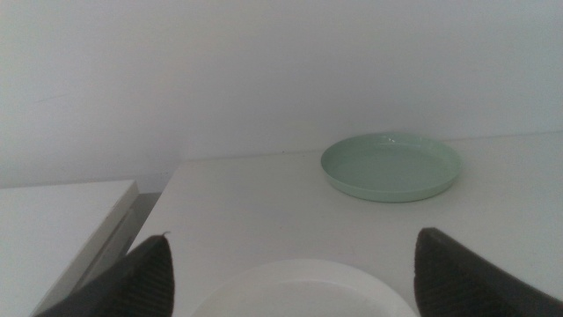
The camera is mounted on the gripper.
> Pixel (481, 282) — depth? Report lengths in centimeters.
Roughly 8.4 cm.
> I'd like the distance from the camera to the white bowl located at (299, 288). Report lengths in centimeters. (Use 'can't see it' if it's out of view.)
Around 36.9 cm.
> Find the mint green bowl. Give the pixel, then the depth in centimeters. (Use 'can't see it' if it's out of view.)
(391, 165), 57.2 cm
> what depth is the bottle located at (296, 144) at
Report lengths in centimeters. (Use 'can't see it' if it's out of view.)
can't see it
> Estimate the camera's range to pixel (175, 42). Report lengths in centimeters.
Approximately 57.5 cm.
